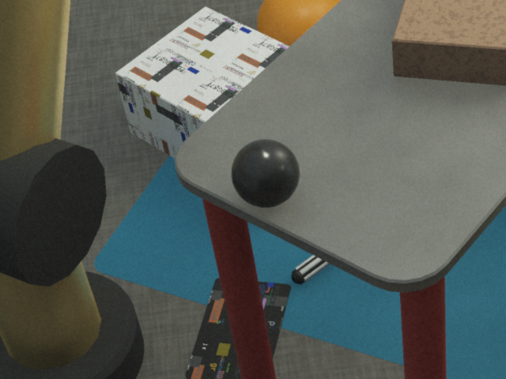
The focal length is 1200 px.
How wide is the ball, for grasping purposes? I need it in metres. 0.030 meters.
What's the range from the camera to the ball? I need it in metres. 0.523 meters.
